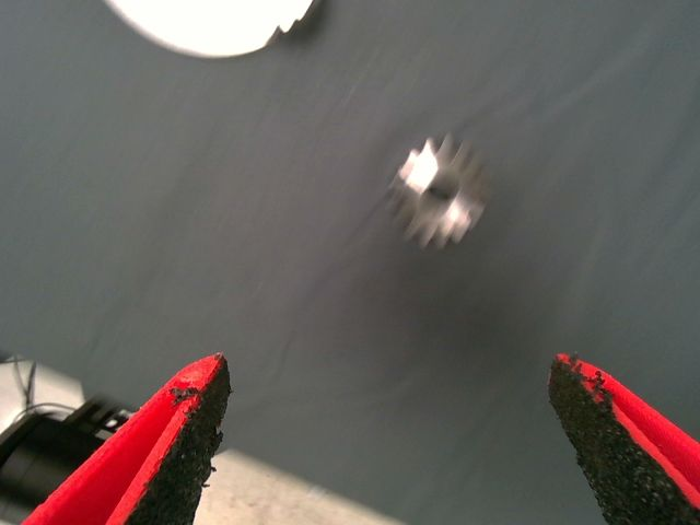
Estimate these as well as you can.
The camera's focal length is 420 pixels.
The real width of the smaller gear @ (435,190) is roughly 5.3 centimeters.
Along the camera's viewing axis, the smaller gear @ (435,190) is 24.8 centimeters out.
